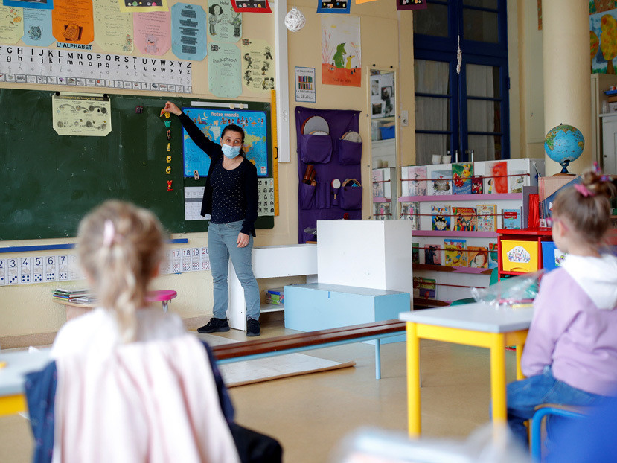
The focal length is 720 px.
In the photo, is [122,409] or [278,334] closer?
[122,409]

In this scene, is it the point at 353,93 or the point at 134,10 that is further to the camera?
the point at 353,93

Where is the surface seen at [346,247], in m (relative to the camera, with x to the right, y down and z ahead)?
(0.30, 0.13, 5.69)

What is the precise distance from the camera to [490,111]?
8.53 metres

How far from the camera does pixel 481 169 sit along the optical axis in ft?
20.2

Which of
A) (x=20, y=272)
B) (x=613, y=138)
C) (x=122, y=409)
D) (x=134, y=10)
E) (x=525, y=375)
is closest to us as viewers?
(x=122, y=409)

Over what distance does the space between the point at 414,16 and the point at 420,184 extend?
2110 millimetres

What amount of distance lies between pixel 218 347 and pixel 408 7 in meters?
2.94

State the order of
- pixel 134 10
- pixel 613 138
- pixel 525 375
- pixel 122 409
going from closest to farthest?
pixel 122 409 < pixel 525 375 < pixel 134 10 < pixel 613 138

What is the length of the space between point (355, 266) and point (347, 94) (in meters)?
1.86

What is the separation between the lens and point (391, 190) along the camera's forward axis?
6.89 m

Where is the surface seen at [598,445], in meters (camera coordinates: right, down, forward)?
(0.17, 0.13, 0.42)

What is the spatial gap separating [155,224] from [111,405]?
400 mm

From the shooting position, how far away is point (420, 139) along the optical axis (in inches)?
305

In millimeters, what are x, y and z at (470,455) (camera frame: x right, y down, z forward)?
(117, 163, 524)

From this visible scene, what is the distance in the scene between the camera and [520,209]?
5.87 metres

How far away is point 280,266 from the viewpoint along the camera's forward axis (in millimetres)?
5939

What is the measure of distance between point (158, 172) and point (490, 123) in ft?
14.6

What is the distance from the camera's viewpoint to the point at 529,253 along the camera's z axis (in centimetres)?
458

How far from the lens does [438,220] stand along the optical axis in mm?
6593

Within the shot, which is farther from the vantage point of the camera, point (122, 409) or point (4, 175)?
point (4, 175)

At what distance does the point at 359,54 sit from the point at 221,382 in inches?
217

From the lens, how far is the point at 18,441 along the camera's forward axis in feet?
10.6
